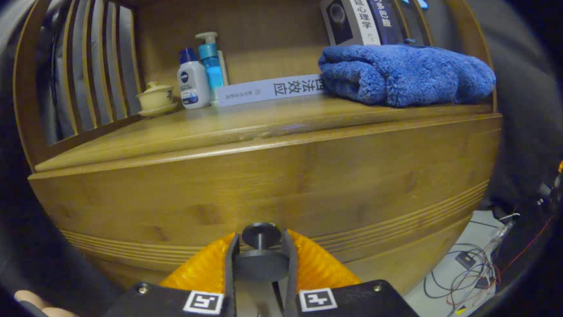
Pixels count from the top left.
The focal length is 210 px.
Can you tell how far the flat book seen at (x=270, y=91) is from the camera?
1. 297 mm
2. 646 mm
1.
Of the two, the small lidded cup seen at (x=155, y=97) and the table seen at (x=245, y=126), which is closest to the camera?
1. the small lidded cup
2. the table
2.
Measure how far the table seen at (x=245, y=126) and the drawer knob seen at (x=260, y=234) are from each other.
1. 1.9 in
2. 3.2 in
2.
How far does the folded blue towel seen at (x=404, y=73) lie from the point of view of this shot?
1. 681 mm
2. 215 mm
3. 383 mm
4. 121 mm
4.
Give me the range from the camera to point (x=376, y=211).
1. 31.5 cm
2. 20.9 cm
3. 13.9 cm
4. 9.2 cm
3.
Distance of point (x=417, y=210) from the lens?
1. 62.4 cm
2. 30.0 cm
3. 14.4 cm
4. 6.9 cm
3.
